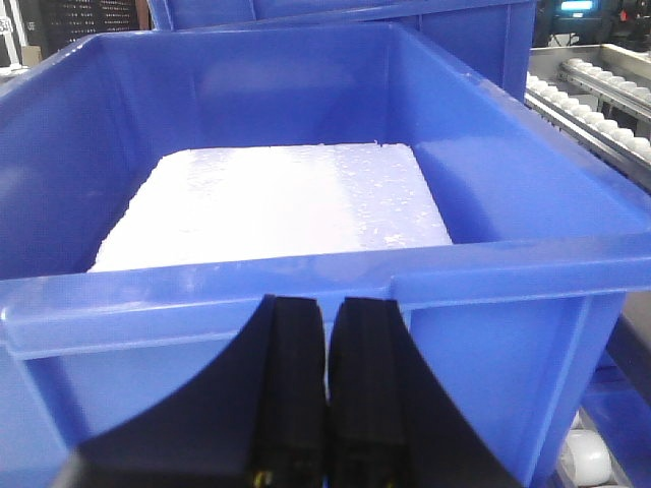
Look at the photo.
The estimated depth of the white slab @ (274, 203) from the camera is 40.7 centimeters.
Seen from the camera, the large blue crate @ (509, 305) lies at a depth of 20.2 centimeters.
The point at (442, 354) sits 21.4 centimeters from the camera.
